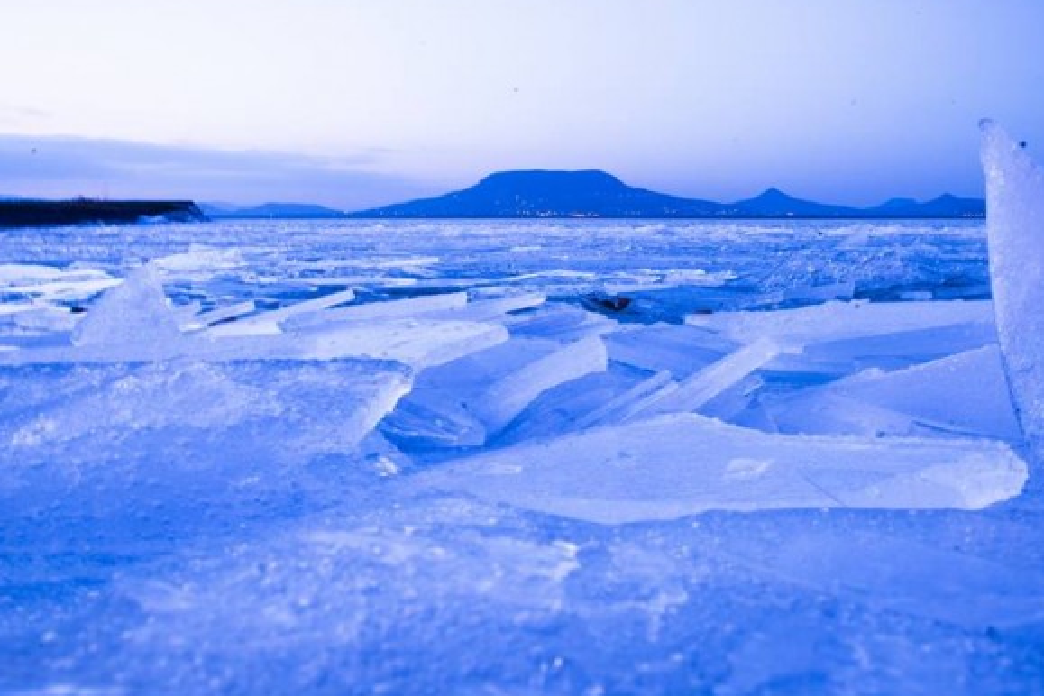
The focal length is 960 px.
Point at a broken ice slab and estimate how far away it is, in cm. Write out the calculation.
Position in the image: (732, 473)
Edge pixels: (419, 478), (1025, 473)
Apparent span = sqrt((1025 - 419)^2 + (478 - 473)^2) = 606 px
Actual span: about 65.5 cm
Distance = focal length * actual span / apparent span = 960 * 65.5 / 606 = 103.8 cm
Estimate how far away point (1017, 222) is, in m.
1.044
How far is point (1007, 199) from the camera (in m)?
1.047
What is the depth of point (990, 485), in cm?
98.1
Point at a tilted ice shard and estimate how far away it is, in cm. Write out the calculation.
Position in the image: (540, 381)
Edge pixels: (478, 413), (603, 343)
Apparent span = sqrt((603 - 478)^2 + (413 - 343)^2) = 143 px
Actual span: about 25.5 cm
Distance = focal length * actual span / apparent span = 960 * 25.5 / 143 = 171.2 cm
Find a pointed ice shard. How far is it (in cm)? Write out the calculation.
Position in the image: (132, 320)
Edge pixels: (74, 334), (170, 309)
Apparent span = sqrt((170 - 74)^2 + (334 - 309)^2) = 99 px
Actual span: about 20.5 cm
Distance = focal length * actual span / apparent span = 960 * 20.5 / 99 = 198.8 cm
